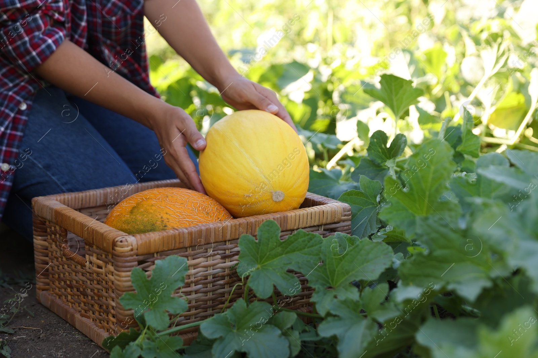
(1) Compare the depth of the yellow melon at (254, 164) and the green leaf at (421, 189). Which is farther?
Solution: yellow melon
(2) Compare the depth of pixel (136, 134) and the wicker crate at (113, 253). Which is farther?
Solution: pixel (136, 134)
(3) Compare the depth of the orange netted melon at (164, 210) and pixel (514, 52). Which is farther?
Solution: pixel (514, 52)
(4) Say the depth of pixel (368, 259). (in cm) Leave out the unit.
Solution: 100.5
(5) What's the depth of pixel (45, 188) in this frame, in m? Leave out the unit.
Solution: 1.394
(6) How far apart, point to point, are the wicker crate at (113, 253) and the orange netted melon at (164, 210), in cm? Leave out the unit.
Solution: 14.4
